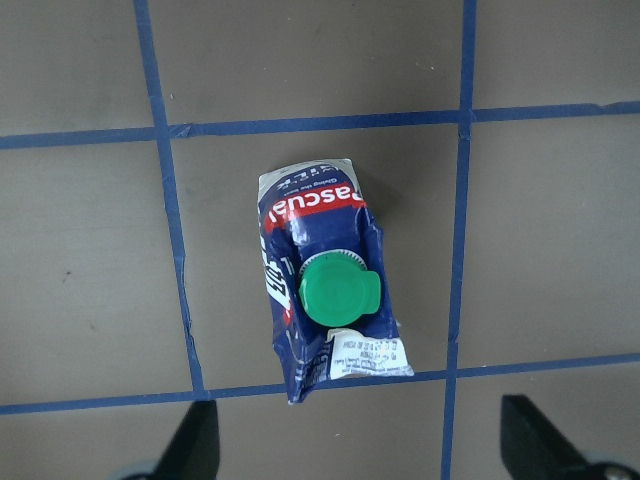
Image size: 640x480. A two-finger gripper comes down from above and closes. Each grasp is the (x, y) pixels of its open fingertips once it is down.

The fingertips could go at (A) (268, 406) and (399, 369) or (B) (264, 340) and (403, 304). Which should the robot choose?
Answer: B

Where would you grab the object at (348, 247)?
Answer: [[265, 289], [402, 259]]

